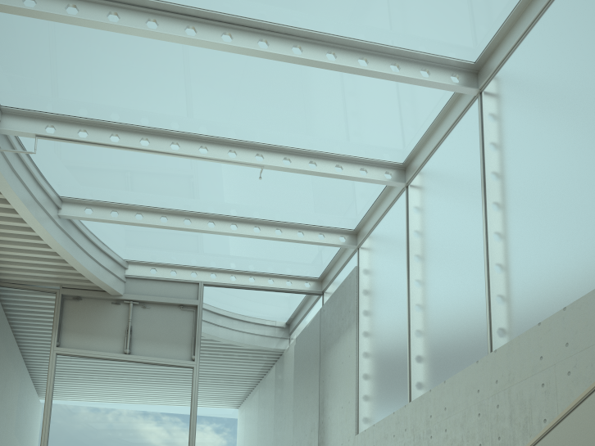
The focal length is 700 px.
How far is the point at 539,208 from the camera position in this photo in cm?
556

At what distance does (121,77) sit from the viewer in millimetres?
7163

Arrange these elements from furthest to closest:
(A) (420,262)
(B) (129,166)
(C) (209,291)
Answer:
(C) (209,291) → (B) (129,166) → (A) (420,262)

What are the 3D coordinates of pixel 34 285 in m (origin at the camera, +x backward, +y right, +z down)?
(-10.30, -3.74, 0.89)

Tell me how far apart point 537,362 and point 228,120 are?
4.18m

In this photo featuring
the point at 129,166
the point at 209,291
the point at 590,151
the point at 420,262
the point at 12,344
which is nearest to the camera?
the point at 590,151

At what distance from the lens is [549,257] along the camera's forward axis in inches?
207

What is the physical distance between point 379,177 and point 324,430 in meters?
3.85

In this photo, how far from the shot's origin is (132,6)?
251 inches

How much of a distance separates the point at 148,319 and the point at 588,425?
911cm

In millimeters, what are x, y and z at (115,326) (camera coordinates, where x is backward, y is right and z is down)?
(-10354, -2671, 1493)

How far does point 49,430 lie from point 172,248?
3.09 m

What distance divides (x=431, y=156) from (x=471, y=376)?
2.80m

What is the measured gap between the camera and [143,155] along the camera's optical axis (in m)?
8.31

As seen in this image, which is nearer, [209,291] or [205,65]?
[205,65]

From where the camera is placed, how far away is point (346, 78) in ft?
23.7

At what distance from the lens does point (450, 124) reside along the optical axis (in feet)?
24.7

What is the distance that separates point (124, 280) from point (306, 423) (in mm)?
3438

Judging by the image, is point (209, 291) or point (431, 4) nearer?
point (431, 4)

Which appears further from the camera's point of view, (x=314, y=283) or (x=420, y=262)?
(x=314, y=283)

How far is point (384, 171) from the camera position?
8.52 meters

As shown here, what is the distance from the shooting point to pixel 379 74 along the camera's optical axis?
6.82 meters

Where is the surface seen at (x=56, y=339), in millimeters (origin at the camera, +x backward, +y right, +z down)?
(-9986, -3400, 1614)
